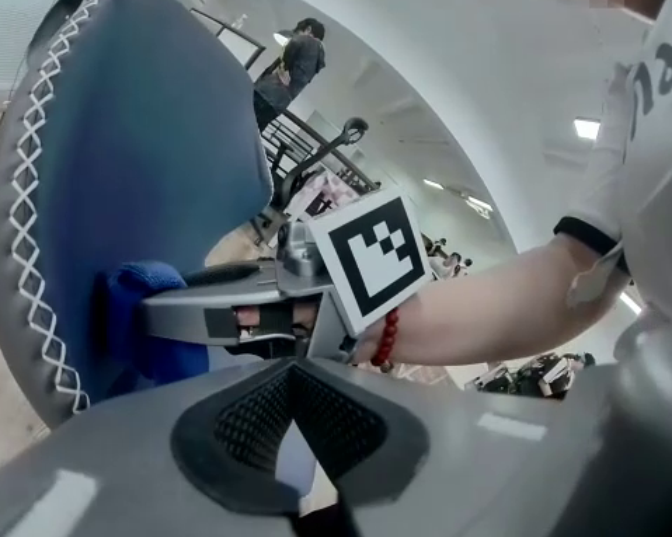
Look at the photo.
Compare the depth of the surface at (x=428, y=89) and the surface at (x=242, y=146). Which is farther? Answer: The surface at (x=428, y=89) is more distant.
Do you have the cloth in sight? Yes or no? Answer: yes
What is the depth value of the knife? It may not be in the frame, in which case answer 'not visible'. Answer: not visible
